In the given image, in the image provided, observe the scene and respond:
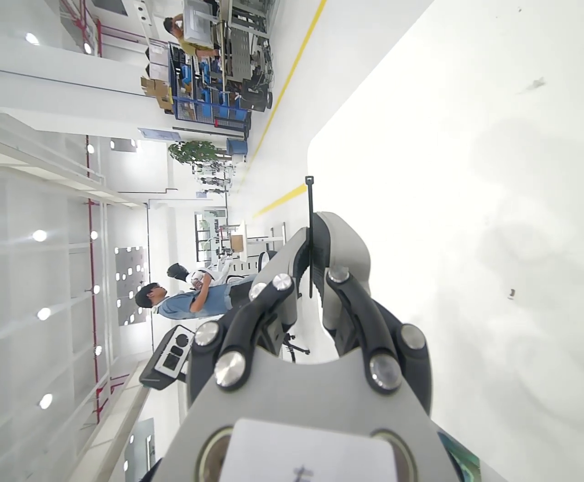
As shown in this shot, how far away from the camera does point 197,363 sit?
6.5cm

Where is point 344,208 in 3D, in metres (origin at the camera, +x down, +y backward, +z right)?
(-0.040, -0.486, 0.082)

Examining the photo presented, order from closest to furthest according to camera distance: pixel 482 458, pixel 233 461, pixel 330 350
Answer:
1. pixel 233 461
2. pixel 482 458
3. pixel 330 350

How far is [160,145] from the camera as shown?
5.871 metres

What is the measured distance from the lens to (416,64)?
0.983 ft

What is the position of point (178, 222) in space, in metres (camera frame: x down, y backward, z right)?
(-0.088, -6.110, -3.949)

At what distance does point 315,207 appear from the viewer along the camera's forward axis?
0.623m

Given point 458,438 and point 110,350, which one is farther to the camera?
point 110,350

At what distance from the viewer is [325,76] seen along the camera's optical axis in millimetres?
1825

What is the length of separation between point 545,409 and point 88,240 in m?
7.770

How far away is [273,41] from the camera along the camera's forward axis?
3.088 m

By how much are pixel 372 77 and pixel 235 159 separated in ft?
18.577

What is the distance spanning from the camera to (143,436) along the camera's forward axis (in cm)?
474.0

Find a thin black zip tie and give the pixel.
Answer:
(310, 215)

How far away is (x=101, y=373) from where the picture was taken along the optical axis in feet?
16.442

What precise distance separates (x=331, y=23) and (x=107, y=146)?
678.5 cm

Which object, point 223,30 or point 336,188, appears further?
point 223,30

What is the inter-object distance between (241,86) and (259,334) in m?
4.147
